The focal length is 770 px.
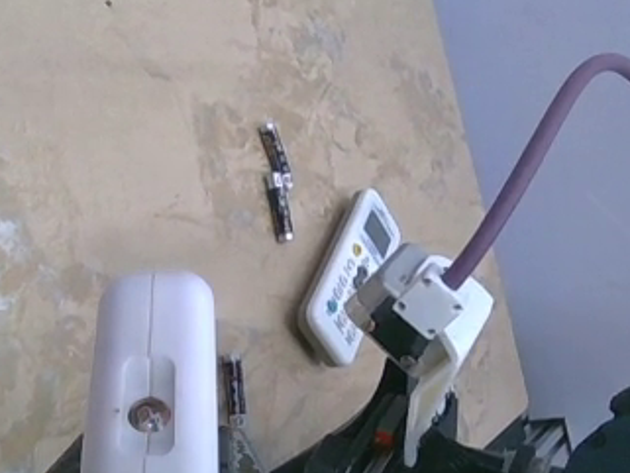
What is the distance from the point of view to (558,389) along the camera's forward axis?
0.79 metres

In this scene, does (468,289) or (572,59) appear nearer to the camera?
(468,289)

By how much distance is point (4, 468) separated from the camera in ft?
0.94

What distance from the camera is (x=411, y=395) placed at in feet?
1.02

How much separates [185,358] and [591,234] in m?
0.71

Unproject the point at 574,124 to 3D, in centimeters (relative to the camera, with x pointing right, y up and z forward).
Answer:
(23.5, 10.1, 75.4)

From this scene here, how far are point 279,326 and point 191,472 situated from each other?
372 mm

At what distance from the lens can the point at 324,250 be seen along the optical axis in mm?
518

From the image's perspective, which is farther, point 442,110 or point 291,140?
point 442,110

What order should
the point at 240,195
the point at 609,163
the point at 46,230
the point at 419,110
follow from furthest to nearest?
the point at 609,163
the point at 419,110
the point at 240,195
the point at 46,230

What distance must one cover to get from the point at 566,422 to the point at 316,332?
0.44m

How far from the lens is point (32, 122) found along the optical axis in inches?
13.37

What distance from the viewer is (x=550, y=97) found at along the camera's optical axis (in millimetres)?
763

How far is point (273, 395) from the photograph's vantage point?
1.445ft

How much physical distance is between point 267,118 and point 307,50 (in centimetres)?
8.3

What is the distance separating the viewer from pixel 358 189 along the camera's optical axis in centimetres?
57.1

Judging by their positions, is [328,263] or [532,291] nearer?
[328,263]

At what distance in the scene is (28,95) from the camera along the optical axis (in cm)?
34.1

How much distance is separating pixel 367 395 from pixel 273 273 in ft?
0.39

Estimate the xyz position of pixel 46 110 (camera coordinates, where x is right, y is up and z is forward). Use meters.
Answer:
(-0.125, 0.058, 0.348)

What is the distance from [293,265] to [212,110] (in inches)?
4.23

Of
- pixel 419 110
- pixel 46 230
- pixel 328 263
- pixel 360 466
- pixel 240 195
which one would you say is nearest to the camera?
pixel 360 466

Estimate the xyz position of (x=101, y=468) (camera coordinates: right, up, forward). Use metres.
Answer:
(-0.025, -0.027, 0.085)
